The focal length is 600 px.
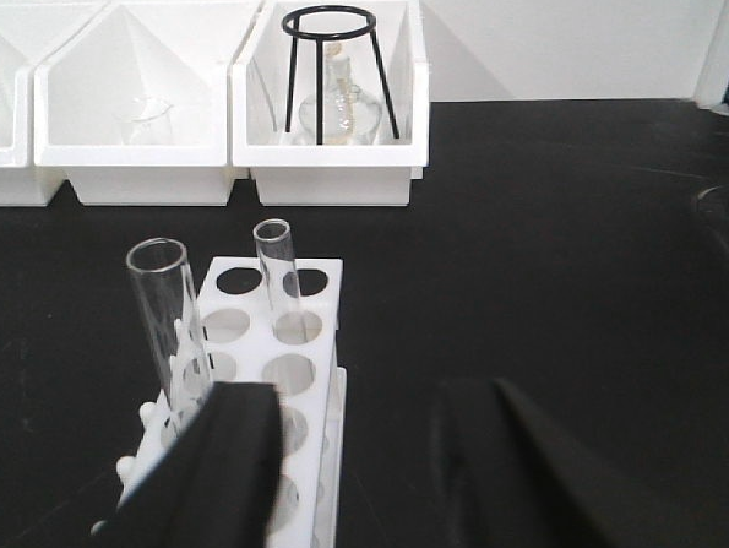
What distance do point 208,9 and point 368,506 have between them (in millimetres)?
525

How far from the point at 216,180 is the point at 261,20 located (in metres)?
0.178

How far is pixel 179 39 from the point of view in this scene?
0.641 m

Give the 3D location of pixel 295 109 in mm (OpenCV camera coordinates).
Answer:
(-70, -168, 617)

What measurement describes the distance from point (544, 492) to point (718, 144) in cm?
63.7

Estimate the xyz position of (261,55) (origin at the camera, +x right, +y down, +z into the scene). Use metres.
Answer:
(-0.091, -0.195, 0.539)

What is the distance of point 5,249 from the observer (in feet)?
1.615

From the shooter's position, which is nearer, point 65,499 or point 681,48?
point 65,499

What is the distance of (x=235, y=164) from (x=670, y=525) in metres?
0.447

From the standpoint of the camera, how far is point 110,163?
48.5 centimetres

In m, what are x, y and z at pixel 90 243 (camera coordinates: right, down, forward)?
(-0.224, -0.025, 0.496)

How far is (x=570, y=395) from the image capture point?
1.217ft

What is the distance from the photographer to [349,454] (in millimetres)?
342

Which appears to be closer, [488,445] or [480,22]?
[488,445]

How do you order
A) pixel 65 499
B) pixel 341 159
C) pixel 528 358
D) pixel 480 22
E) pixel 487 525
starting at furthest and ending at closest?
pixel 480 22 > pixel 341 159 > pixel 528 358 > pixel 65 499 > pixel 487 525

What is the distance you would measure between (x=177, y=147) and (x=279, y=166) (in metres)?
0.085

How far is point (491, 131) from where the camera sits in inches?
24.98

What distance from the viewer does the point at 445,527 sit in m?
0.309

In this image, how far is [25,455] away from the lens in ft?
1.129

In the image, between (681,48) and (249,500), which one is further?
(681,48)

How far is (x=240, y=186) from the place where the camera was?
0.558 m

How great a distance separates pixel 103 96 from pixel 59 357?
0.287 metres

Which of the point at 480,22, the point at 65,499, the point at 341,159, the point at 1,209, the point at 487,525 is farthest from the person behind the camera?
the point at 480,22
